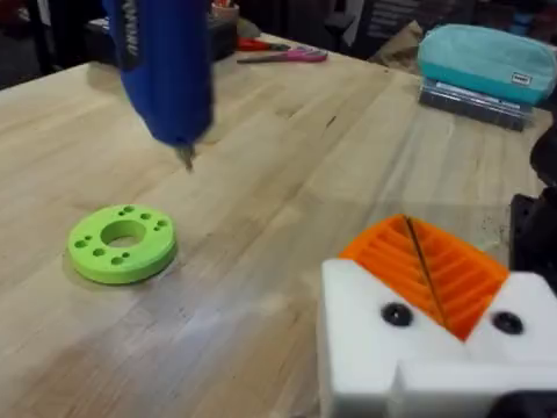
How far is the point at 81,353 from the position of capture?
0.308 m

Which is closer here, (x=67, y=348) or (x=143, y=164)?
(x=67, y=348)

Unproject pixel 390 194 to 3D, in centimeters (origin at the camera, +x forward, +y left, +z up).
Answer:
(51.5, -13.9, 1.8)

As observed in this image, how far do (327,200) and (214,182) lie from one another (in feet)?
0.437

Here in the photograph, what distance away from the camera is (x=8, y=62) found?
104.75 inches

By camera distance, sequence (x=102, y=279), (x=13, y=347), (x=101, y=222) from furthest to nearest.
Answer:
(x=101, y=222) > (x=102, y=279) > (x=13, y=347)

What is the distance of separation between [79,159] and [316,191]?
27.6 centimetres

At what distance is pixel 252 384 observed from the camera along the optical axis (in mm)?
300

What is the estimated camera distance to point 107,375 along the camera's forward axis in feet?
0.971

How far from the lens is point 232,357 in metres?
0.316

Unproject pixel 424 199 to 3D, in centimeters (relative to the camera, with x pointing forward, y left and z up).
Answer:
(51.4, -18.1, 1.2)

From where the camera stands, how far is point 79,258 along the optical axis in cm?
35.4

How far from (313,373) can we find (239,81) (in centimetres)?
56.1

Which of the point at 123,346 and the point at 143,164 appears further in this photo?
the point at 143,164

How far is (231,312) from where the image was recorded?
34.8 centimetres

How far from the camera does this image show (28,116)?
567 mm

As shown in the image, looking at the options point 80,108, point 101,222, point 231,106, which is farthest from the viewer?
point 231,106

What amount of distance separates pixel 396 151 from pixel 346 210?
0.598 ft

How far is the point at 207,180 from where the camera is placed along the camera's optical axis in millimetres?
496

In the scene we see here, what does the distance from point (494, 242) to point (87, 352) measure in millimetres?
413

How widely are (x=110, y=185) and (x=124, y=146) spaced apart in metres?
0.083

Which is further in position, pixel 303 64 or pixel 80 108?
pixel 303 64

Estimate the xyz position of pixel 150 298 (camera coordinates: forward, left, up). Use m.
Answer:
(0.351, 0.104, -0.073)
